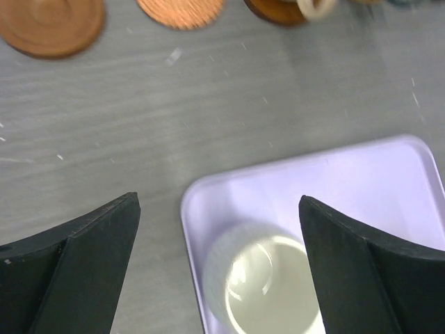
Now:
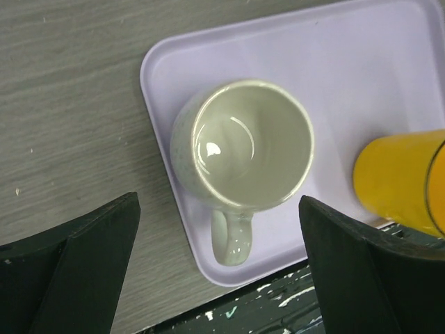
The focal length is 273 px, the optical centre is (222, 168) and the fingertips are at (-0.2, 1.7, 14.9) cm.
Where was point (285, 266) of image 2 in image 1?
out of view
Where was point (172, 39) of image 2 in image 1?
[209, 177]
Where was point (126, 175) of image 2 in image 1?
[159, 289]
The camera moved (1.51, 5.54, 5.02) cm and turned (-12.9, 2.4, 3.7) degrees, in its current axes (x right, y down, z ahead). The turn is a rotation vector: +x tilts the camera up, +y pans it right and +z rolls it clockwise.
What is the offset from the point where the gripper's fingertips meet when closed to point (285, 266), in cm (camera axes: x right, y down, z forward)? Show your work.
Same point in image 1: out of view, so can't triangulate
Depth: about 25.9 cm
Right of the camera = (x - centre x) * depth / focal length = (285 - 222) * 25.9 / 273 = 6.0 cm
Down from the camera = (y - centre y) * depth / focal length = (266 - 168) * 25.9 / 273 = 9.3 cm
Offset = (right, down, depth) - fingertips = (6.0, 9.3, 25.9) - (-0.2, 1.7, 14.9) = (6.2, 7.6, 11.0) cm
Between the fingers? no
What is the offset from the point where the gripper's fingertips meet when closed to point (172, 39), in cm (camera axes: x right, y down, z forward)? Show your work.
Same point in image 1: (209, 177)
Lens distortion: small
With the camera's turn undone = (209, 177) rotated by (12.9, -2.4, -3.7) degrees = (196, 116)
Shift in y = 116 - 39 = 77 px
Pixels from centre = 116 - 168 = -52 px
Depth = (focal length * move down - pixels from centre * move ahead) / shift = (273 * 5.54 - (-52) * 5.02) / 77 = (1512.42 - (-261.04)) / 77 = 1773.46 / 77 = 23.0 cm
Right of the camera = (x - centre x) * depth / focal length = (172 - 222) * 23.0 / 273 = -4.2 cm
Down from the camera = (y - centre y) * depth / focal length = (39 - 168) * 23.0 / 273 = -10.9 cm
Offset = (right, down, depth) - fingertips = (-4.2, -10.9, 23.0) - (-0.2, 1.7, 14.9) = (-4.0, -12.6, 8.1) cm
Between the fingers? no
